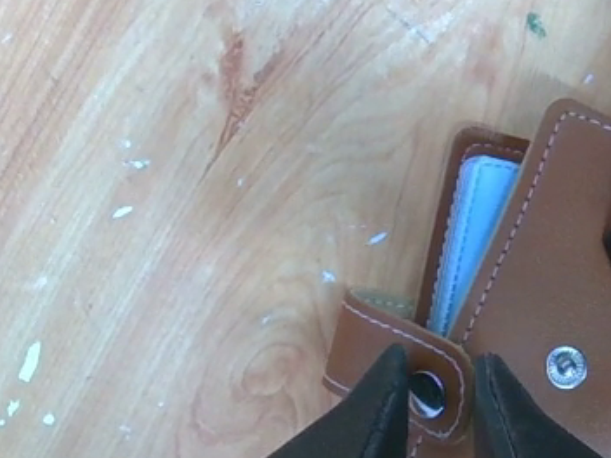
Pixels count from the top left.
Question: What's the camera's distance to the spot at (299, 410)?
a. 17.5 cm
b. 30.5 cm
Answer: a

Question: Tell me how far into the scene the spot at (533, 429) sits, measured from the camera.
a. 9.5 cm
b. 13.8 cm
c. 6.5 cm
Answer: a

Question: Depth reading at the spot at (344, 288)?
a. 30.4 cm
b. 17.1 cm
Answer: b

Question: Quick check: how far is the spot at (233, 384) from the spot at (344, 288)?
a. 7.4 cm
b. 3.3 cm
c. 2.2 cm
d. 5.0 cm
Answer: b

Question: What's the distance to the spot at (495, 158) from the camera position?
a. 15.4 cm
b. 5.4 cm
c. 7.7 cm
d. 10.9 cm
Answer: a

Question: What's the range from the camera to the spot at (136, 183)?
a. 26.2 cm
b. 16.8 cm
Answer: b

